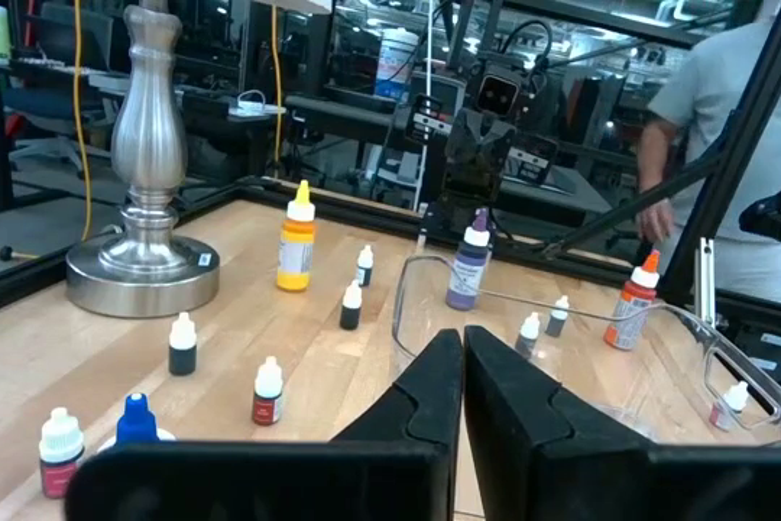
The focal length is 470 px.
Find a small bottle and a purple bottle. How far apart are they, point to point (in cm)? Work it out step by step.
Small bottle: at (61, 446), depth ≈ 24.1 cm
Purple bottle: at (472, 248), depth ≈ 53.6 cm
Offset in the image plane ≈ 27.1 cm
Depth offset = 53.6 − 24.1 = 29.5 cm
Total distance = √(offset in the image plane² + depth offset²) = √(27.1² + 29.5²) = 40.1 cm
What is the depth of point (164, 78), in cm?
37.4
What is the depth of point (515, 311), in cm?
60.0
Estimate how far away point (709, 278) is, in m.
0.701
